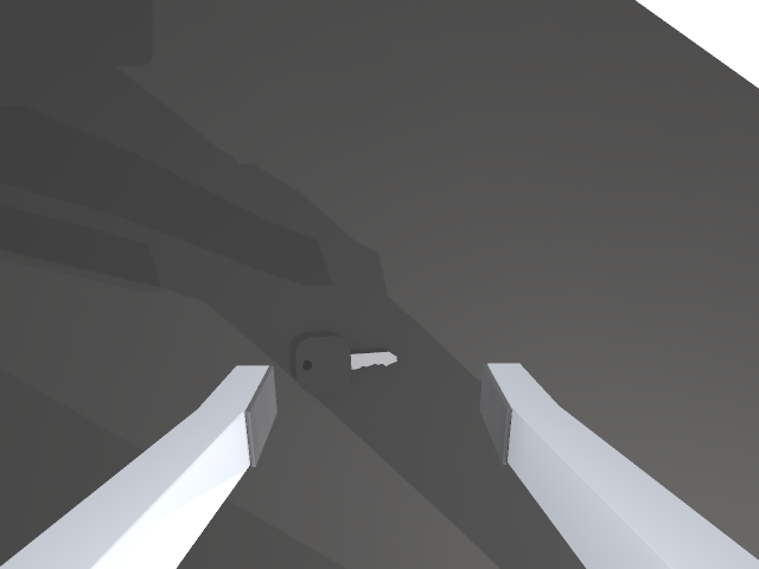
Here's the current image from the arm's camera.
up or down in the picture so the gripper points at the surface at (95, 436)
down
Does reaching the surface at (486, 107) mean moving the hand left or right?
right
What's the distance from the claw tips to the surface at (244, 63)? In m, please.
0.157
